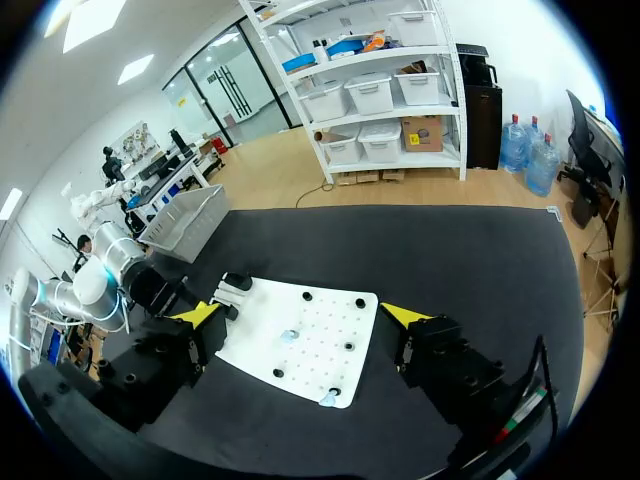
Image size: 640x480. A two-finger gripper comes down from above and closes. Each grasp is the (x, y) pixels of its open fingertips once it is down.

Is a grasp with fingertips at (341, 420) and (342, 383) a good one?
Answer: No

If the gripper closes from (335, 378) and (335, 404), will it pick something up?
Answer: Yes

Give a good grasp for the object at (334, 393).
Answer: [[333, 403], [335, 379]]

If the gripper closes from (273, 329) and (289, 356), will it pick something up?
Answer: No

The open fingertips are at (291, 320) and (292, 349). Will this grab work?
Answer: Yes

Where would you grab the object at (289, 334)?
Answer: [[288, 325], [290, 345]]

